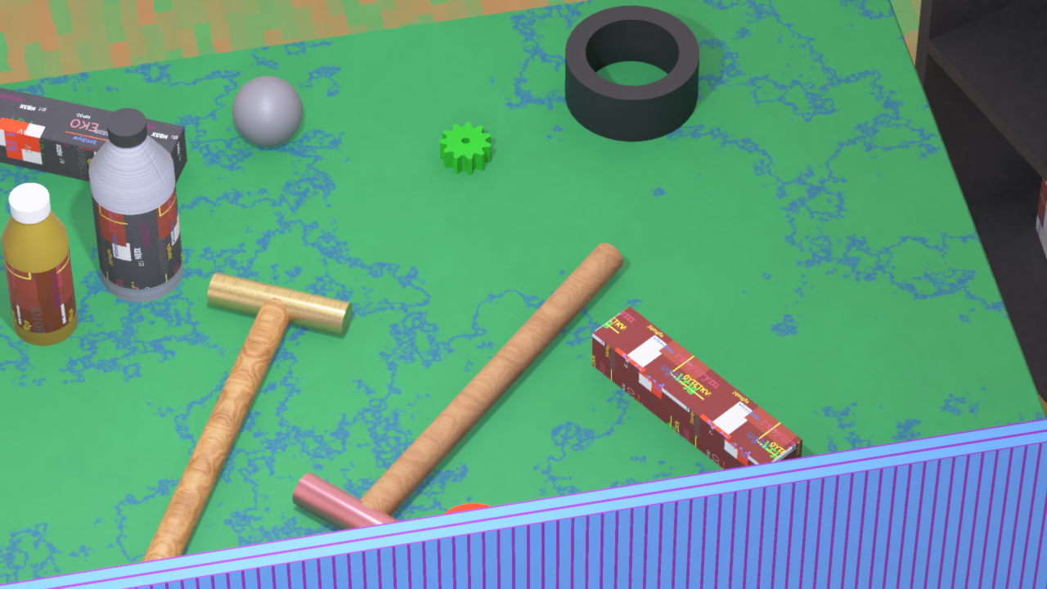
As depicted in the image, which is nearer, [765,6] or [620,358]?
[620,358]

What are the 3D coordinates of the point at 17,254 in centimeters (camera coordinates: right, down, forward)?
(-38.2, -3.1, 311.9)

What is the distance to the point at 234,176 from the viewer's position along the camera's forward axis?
10.868 ft

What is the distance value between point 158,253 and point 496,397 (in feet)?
0.95

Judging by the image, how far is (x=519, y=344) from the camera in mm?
3158

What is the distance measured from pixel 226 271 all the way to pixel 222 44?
1360 mm

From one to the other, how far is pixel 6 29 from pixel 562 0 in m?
0.62

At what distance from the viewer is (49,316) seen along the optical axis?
124.72 inches

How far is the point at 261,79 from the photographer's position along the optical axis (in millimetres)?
3308

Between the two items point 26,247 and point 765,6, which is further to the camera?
point 765,6

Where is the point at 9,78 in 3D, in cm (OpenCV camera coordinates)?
(-56.5, -23.7, 454.0)

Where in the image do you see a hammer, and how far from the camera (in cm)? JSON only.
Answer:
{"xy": [239, 391], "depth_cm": 312.8}

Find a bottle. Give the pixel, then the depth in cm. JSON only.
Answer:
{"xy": [38, 268], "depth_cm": 312.6}

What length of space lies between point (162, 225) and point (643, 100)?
409mm

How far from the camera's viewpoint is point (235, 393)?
3126 millimetres

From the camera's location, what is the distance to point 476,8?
461.3cm

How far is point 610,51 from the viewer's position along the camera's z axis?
11.107 feet

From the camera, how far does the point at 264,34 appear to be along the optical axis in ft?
15.04
